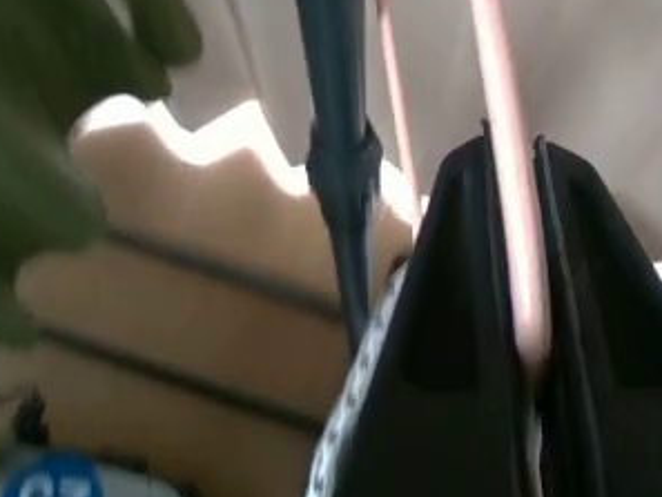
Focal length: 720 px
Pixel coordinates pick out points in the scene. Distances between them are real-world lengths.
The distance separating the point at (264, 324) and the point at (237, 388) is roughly 3.7 inches.
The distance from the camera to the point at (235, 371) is 41.5 inches.
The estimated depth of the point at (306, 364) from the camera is 41.4 inches.
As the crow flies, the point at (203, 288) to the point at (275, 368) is 6.0 inches.
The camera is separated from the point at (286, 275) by 42.3 inches.
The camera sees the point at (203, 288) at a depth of 42.5 inches.
